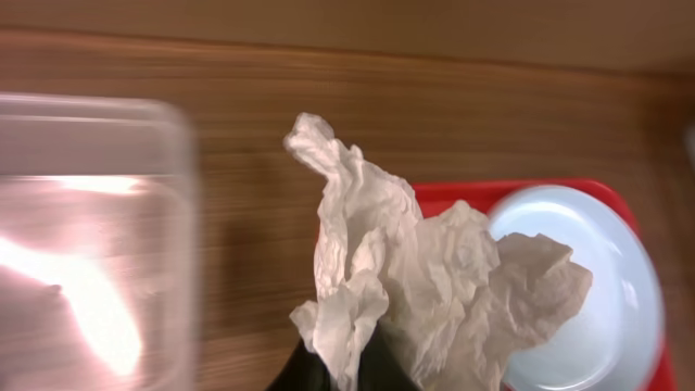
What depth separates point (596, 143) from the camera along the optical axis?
0.36 m

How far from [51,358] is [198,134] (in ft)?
0.59

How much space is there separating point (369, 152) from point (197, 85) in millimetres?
152

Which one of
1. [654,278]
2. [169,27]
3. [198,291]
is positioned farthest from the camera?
[654,278]

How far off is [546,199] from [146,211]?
0.34 meters

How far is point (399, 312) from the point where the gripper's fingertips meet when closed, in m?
0.02

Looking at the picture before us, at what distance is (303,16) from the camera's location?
28.4cm

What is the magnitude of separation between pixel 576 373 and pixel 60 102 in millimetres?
462

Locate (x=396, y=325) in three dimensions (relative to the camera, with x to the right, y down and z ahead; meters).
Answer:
(0.014, 0.036, 0.099)

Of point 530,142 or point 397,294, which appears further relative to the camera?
point 530,142

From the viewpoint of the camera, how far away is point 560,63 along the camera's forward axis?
375 millimetres

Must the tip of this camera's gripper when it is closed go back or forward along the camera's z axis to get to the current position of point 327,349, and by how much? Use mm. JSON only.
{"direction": "back", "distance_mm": 26}

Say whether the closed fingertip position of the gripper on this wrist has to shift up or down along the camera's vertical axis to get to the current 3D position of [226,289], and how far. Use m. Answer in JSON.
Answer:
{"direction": "down", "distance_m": 0.034}

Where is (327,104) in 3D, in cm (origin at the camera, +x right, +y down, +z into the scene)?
(-1.8, -8.0, 30.7)

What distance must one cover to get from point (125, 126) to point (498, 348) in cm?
28.6

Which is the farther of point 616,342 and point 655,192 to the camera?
point 655,192

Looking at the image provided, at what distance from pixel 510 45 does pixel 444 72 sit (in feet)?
0.23

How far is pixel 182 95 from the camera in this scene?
0.28 metres

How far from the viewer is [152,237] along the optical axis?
0.831 ft

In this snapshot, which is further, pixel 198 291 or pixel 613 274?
pixel 613 274

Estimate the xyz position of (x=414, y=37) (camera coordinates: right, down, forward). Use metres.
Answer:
(0.060, -0.145, 0.319)

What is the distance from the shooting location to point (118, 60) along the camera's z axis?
0.28 metres

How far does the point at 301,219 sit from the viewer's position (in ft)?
0.92

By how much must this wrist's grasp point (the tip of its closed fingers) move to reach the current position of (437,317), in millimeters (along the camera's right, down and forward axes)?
(27, 1, 7)

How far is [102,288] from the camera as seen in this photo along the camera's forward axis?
0.788ft

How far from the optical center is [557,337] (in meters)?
0.30

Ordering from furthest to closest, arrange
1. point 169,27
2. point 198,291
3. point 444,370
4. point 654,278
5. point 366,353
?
point 654,278, point 169,27, point 198,291, point 444,370, point 366,353
